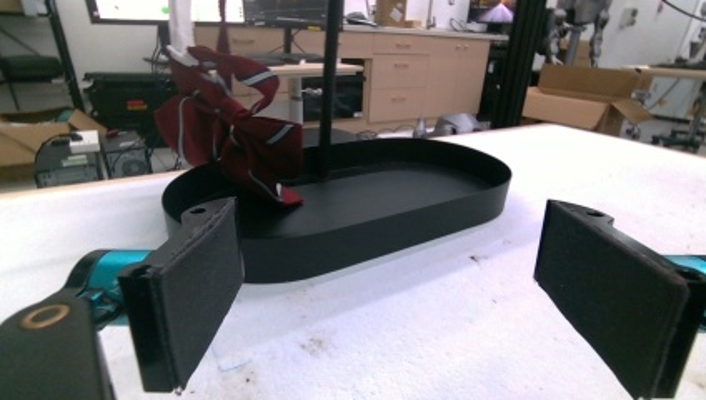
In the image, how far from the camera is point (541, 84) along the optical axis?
6.824 ft

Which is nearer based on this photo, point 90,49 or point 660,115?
point 90,49

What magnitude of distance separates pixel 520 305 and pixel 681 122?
504.4 centimetres

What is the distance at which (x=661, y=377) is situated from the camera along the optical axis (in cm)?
6.2

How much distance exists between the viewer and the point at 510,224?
0.968 ft

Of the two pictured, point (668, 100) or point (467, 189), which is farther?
point (668, 100)

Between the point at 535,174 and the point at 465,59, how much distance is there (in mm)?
3229

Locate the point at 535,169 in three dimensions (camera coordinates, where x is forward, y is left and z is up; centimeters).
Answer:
(42.8, -21.6, 3.7)

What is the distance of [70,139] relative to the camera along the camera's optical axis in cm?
134.8

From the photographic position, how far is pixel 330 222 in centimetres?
28.6

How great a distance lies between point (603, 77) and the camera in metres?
1.843

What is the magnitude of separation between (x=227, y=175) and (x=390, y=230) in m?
0.141

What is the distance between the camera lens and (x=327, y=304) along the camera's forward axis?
199mm

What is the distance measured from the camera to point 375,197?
33.4 cm

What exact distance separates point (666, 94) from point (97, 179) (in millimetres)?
5069

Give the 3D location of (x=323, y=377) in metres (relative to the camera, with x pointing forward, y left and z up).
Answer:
(0.157, 0.013, -0.077)

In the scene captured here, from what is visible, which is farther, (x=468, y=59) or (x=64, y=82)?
(x=468, y=59)
